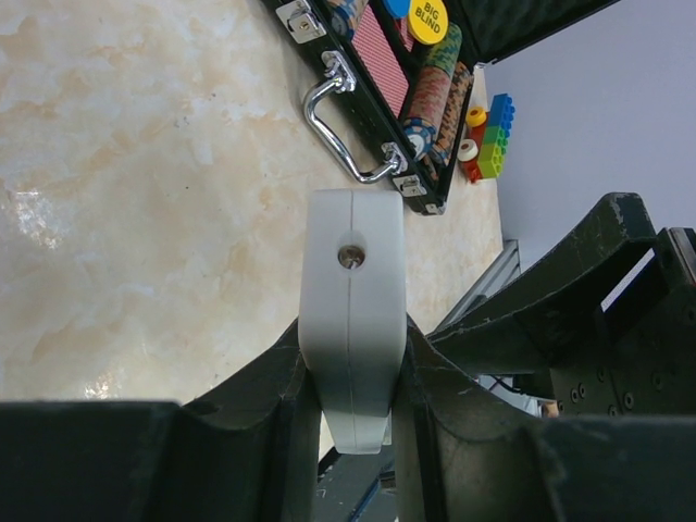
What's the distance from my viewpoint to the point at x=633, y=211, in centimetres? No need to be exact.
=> 14 cm
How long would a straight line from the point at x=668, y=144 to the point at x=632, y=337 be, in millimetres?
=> 659 mm
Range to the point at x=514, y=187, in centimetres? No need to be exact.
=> 80 cm
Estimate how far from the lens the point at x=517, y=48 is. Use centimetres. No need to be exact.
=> 55 cm
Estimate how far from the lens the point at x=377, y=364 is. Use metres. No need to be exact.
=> 0.10 m
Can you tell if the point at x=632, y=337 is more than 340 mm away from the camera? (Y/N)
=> N
